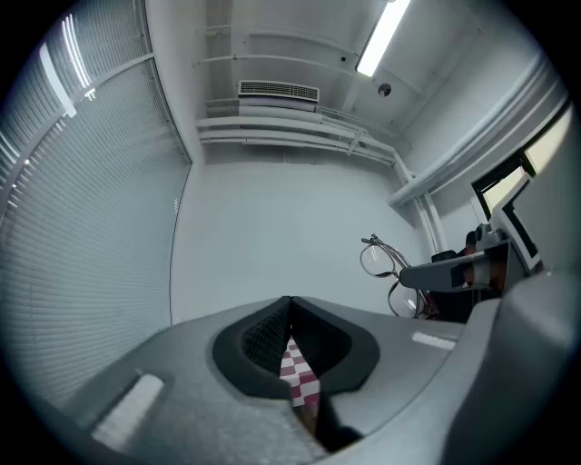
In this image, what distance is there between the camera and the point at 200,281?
3.593 feet

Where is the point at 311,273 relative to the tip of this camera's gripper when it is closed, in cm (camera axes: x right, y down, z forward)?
(20.2, 36.4, 121.5)

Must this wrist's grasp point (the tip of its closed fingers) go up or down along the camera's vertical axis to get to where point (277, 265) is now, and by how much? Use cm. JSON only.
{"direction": "down", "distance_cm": 27.1}

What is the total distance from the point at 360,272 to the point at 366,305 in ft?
1.26

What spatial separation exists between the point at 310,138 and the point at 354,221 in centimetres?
120.0

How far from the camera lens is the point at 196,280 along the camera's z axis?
108.9 cm

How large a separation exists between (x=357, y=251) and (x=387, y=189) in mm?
1443

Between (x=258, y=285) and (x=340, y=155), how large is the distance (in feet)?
7.67

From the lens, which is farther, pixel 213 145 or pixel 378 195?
pixel 378 195

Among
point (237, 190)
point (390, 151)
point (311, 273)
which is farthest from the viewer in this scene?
point (390, 151)

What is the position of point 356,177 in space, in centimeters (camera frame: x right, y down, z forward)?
(104.2, -86.8, 197.7)

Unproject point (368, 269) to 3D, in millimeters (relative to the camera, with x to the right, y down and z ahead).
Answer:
(897, 433, 1440)

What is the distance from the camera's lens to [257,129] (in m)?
1.38

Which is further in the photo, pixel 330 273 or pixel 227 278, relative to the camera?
pixel 330 273

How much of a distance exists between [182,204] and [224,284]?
0.84 m

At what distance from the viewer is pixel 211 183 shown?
1.47m

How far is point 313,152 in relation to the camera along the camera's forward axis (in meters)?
2.00

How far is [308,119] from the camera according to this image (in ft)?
4.43

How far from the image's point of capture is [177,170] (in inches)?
37.94

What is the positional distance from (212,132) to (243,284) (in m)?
1.70

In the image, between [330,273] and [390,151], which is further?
[390,151]

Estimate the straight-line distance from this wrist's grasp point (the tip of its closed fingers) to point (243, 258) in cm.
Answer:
124.8

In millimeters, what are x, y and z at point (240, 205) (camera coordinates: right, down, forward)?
(-555, -289, 1439)

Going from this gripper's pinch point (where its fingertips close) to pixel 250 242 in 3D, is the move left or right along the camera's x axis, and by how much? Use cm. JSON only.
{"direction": "left", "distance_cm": 41.0}

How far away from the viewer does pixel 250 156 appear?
172.4 centimetres

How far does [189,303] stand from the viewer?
1.00m

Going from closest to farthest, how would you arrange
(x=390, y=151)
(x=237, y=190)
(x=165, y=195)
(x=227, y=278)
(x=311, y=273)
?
(x=165, y=195)
(x=227, y=278)
(x=311, y=273)
(x=237, y=190)
(x=390, y=151)
